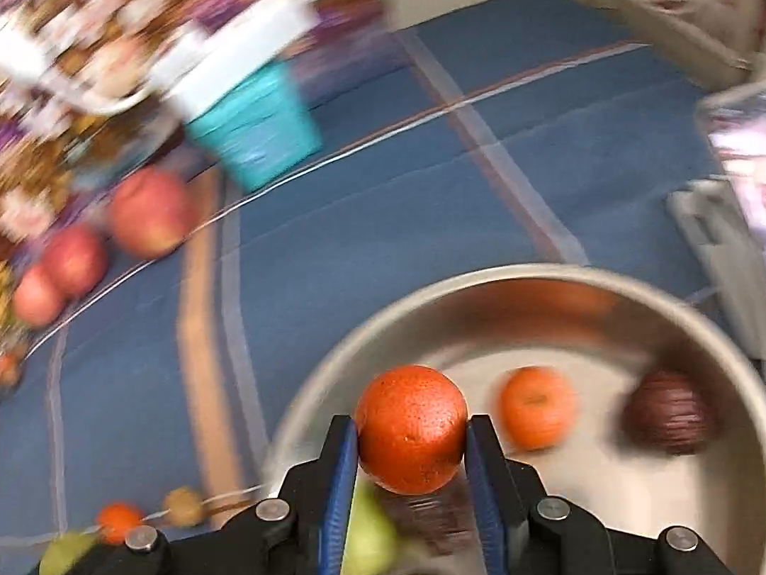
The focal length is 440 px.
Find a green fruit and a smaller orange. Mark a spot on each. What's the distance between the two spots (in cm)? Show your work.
Green fruit: pixel (370, 541), depth ≈ 16.2 cm
Smaller orange: pixel (536, 400), depth ≈ 16.9 cm
Gap across the image ≈ 8.9 cm
Depth gap = 16.9 − 16.2 = 0.7 cm
Total distance = √(gap across the image² + depth gap²) = √(8.9² + 0.7²) = 8.9 cm
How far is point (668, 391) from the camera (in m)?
0.15
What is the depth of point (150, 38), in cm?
26.3
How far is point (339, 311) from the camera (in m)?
0.24
